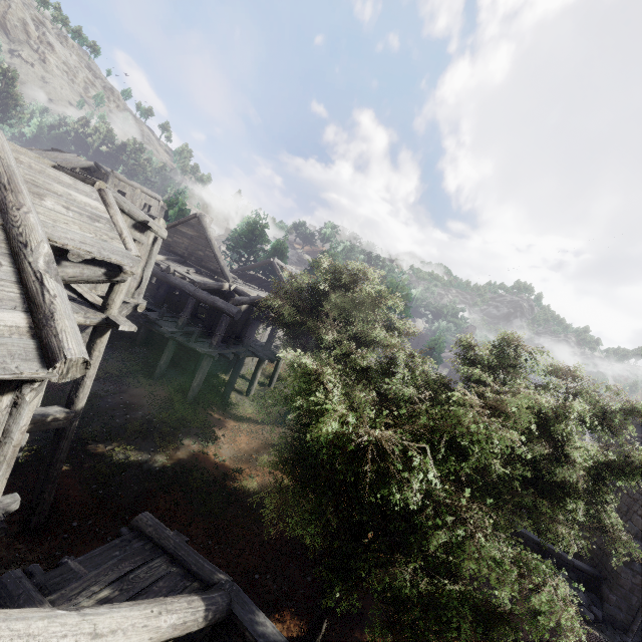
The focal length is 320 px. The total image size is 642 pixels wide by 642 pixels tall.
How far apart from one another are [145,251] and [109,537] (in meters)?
8.73

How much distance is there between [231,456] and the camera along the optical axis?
1411 centimetres

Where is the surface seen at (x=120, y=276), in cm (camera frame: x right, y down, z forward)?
(-499, -111, 800)

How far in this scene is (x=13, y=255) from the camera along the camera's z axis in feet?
17.7

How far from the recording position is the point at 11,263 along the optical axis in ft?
17.4

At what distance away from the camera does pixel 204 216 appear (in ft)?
67.4

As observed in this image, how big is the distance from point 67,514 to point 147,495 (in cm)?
213

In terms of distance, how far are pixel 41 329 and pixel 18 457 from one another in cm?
812

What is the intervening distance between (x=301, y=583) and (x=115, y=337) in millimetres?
17244

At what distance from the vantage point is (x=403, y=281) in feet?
105

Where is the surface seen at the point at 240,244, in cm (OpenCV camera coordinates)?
(-1160, -1102, 4609)

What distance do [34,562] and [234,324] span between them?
1311 centimetres

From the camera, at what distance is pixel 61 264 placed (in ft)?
22.6

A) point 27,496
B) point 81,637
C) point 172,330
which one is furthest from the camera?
point 172,330

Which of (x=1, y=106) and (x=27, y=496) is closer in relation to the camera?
(x=27, y=496)

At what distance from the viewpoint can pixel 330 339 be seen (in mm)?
12938

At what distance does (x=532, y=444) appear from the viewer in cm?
775

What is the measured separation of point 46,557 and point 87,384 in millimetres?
4489

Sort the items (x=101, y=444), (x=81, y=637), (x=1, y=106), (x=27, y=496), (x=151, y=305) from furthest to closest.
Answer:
(x=1, y=106)
(x=151, y=305)
(x=101, y=444)
(x=27, y=496)
(x=81, y=637)

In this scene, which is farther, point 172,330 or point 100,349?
point 172,330

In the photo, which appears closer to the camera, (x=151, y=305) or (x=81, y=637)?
(x=81, y=637)

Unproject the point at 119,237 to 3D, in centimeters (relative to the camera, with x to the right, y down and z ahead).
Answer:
(-523, -218, 834)

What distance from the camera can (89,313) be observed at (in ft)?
25.6
